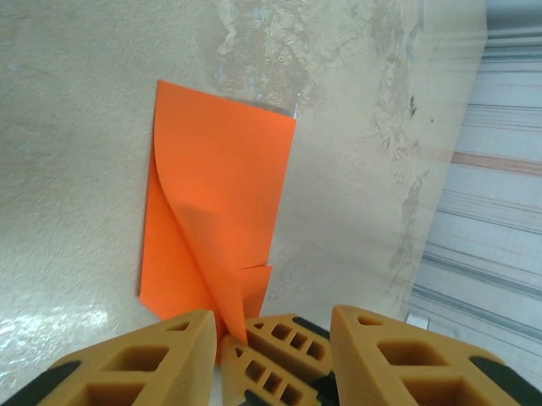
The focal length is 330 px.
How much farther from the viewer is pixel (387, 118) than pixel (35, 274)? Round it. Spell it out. twenty-two centimetres
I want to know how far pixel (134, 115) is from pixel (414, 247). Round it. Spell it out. fifty-six centimetres
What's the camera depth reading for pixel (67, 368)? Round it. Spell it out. six centimetres
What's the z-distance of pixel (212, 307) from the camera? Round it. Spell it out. nineteen centimetres
